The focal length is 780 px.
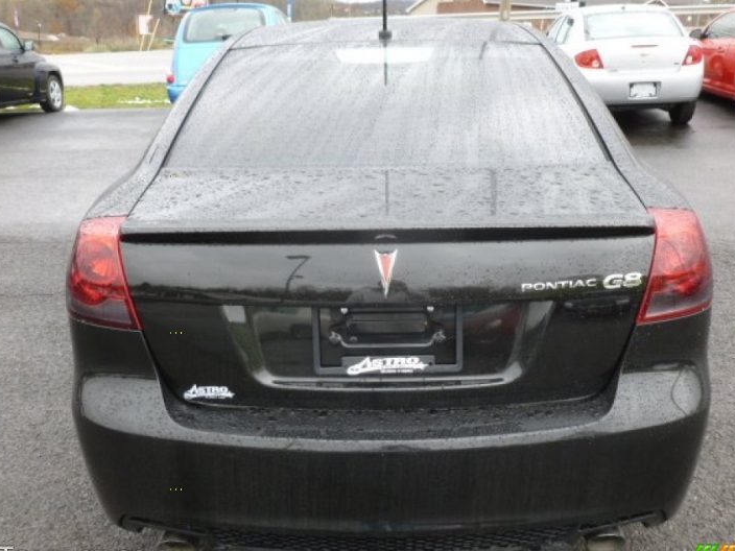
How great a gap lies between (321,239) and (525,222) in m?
0.51

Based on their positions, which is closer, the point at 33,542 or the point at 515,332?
the point at 515,332

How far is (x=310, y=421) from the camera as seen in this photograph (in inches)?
78.7

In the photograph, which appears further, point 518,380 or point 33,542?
point 33,542

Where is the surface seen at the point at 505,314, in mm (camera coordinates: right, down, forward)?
(345, 98, 1946)

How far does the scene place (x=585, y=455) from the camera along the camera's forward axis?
6.36ft

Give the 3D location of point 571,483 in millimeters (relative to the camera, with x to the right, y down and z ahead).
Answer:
(511, 521, 1948)

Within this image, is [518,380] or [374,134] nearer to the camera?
[518,380]

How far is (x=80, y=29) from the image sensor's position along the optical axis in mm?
74596

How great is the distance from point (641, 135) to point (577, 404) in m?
9.15

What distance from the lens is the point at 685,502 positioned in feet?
9.20

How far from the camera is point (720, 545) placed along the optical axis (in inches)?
101

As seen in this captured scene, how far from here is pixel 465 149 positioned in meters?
2.49

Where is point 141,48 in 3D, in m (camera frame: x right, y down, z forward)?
(-14.69, -14.76, 51.15)

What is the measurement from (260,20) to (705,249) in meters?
11.2

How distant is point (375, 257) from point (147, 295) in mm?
591

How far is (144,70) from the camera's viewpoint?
27045mm

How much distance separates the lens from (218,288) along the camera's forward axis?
1.95 meters

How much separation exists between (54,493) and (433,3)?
261ft

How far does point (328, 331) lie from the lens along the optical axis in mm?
1972

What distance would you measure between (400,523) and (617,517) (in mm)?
571
